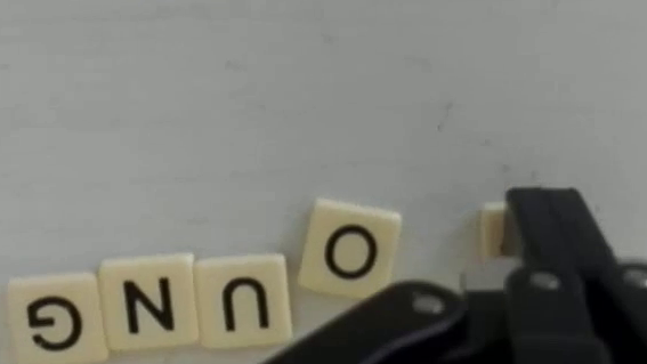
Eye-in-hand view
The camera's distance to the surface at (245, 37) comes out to 0.167 meters.
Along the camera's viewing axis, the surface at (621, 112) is 0.168 meters out.
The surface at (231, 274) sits 0.175 meters from the camera.
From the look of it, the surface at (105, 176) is 0.174 meters from the camera.
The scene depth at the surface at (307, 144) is 0.171 meters.
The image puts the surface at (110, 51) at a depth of 0.168 meters.
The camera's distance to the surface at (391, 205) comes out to 0.174 meters.
